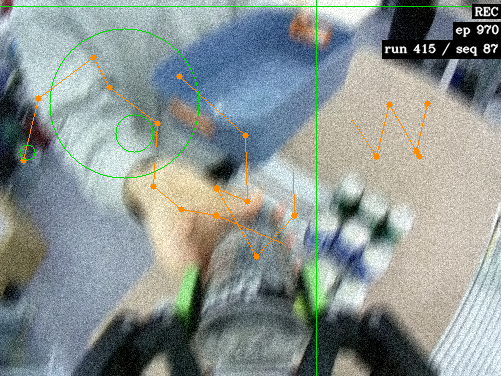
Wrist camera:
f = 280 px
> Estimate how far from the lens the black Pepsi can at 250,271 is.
Its depth is about 11.5 cm.
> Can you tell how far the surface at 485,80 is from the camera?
148.6 cm from the camera.
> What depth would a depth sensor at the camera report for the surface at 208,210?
About 18.8 cm.
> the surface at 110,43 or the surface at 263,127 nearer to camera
The surface at 263,127 is nearer.
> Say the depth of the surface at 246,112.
It's about 41.8 cm away.
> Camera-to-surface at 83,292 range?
Around 145.6 cm.
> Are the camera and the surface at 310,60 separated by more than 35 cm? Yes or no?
Yes
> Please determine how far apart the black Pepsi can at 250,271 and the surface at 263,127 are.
approx 21.2 cm
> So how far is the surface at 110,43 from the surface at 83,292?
It comes to 162.9 cm.
